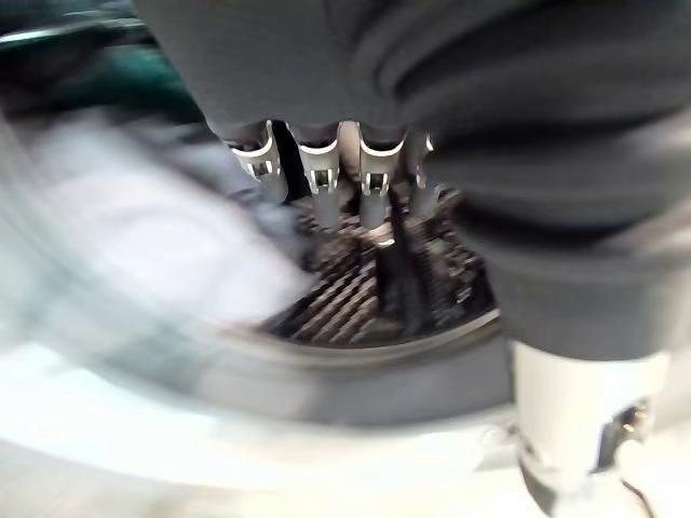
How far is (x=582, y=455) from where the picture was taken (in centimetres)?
11.2

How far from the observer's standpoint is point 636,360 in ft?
0.263

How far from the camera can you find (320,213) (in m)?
0.152

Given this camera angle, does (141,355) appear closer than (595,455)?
No

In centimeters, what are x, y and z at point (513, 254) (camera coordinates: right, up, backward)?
(3.3, 0.5, -7.0)

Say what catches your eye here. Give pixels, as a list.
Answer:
- dark perforated drum (356, 292)

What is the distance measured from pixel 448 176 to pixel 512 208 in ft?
0.046

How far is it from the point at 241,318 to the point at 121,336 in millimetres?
57

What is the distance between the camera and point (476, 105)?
5.5 centimetres

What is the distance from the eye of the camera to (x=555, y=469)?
12.2cm

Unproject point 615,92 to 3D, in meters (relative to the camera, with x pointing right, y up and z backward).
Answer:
(0.035, 0.025, -0.044)

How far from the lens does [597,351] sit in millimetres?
79

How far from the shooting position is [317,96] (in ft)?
0.238

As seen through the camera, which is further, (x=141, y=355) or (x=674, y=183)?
(x=141, y=355)

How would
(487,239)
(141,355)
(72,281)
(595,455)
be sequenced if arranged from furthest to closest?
(141,355) → (72,281) → (595,455) → (487,239)

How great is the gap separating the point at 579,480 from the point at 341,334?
12.7 centimetres

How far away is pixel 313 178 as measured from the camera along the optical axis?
5.35 inches
